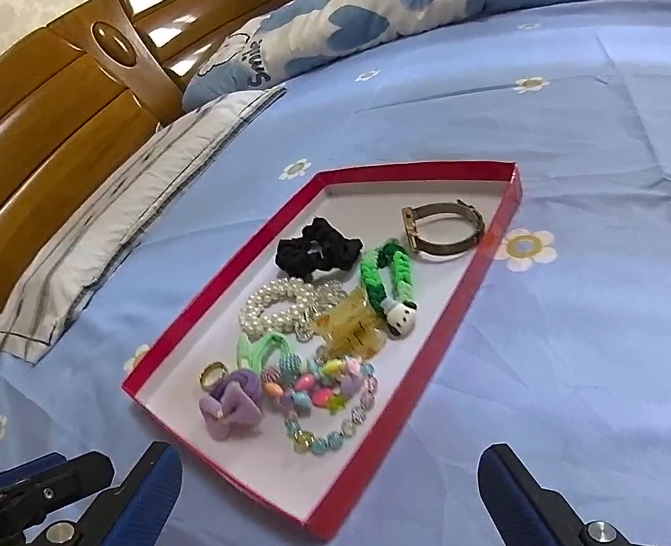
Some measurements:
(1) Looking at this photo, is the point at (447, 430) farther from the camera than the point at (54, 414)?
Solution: No.
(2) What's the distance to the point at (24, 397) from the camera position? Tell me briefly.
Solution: Maybe 41.0 cm.
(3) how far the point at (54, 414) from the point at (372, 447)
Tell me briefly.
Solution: ~37.8 cm
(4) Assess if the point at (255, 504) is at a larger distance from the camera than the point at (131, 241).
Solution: No.
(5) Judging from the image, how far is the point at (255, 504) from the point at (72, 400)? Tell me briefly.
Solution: Estimated: 29.2 cm.
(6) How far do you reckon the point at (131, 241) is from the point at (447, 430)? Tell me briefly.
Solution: approx 59.8 cm
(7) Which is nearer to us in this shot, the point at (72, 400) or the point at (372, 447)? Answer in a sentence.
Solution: The point at (372, 447) sits closer.
